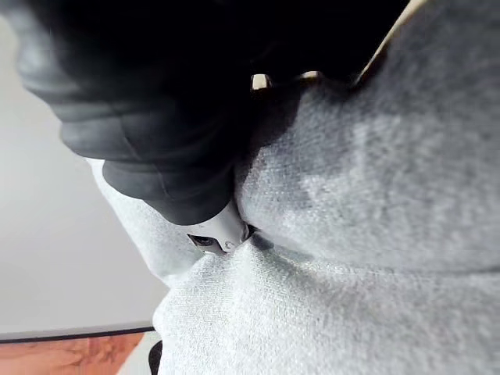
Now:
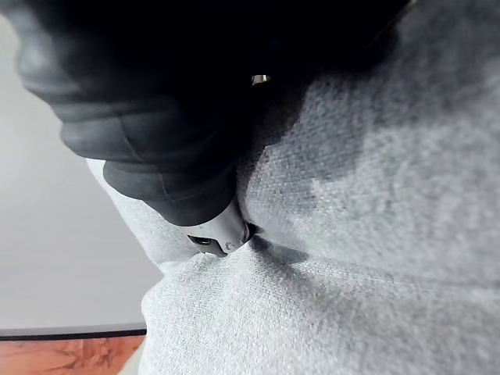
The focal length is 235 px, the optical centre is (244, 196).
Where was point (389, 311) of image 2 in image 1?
moved
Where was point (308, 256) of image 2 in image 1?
moved
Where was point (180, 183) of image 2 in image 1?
on the gripper
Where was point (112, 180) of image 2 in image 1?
on the gripper
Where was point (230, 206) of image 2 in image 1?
on the gripper
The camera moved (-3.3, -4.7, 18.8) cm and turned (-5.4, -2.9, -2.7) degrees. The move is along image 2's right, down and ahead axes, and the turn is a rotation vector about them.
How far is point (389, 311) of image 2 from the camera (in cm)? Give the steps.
Same point in image 1: it moved, so can't triangulate
Depth by eye ≈ 6.7 cm
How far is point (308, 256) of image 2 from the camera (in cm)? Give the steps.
Same point in image 1: it moved, so can't triangulate
Depth by eye ≈ 8.0 cm
